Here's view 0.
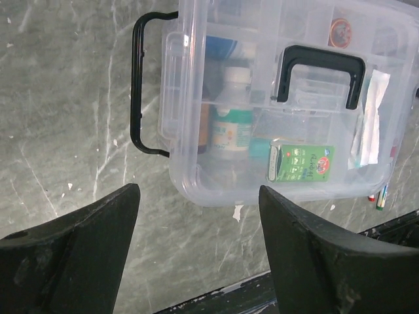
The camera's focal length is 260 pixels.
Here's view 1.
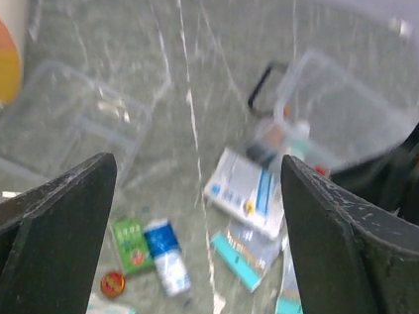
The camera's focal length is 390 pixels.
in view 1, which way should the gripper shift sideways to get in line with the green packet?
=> Left.
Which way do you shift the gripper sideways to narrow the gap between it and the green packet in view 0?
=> Right.
